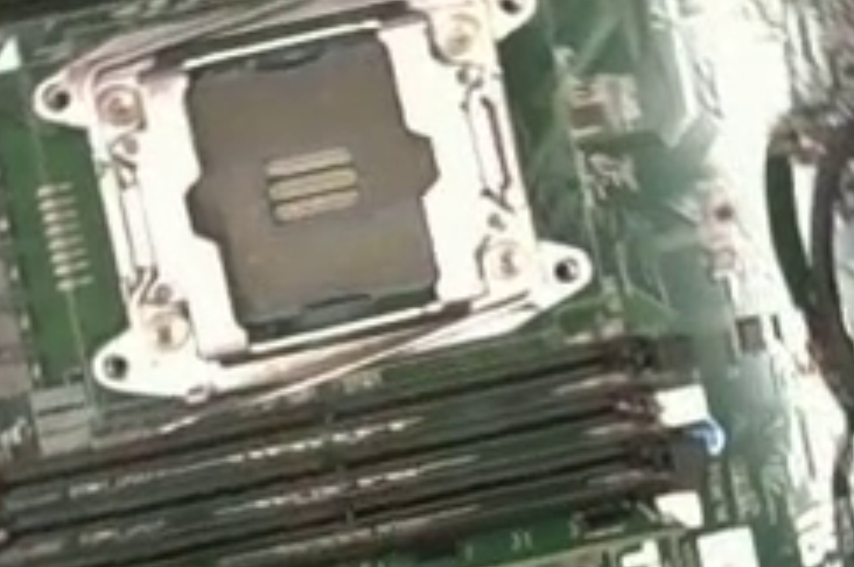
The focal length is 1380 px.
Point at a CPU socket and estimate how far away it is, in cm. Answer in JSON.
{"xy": [313, 183], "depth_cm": 28.0}
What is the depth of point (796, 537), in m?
0.29
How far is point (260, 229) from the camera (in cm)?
28.1
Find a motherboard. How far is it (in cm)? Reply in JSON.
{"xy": [110, 288], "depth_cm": 28.3}
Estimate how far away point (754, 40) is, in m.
0.28
